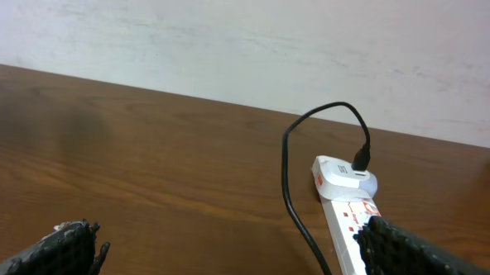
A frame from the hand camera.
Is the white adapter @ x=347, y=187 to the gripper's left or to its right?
Right.
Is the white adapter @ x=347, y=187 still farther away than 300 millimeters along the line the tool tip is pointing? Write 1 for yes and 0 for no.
0
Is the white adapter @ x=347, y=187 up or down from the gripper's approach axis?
Down.
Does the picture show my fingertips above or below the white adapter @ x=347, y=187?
Below.
